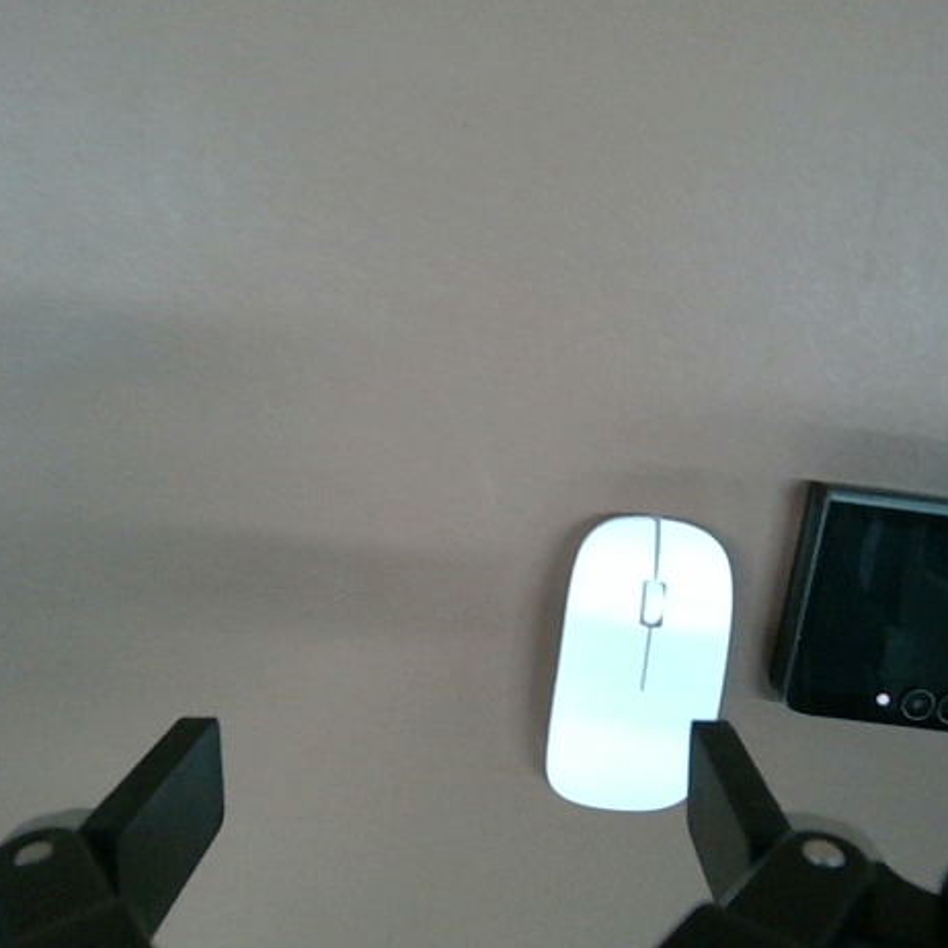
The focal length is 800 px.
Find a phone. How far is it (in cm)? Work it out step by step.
Location: (899, 606)
Endpoints: (874, 721), (918, 498)
Apparent size = √((918 − 874)² + (721 − 498)²) = 227 px
Real size ≈ 8.3 cm
Distance from the camera = focal length × real size / apparent size = 800 × 8.3 / 227 = 29.3 cm
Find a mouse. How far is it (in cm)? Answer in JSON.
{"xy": [641, 661], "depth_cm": 26.9}
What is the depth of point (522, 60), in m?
0.257
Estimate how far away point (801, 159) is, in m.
0.262
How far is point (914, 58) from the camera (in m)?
0.257
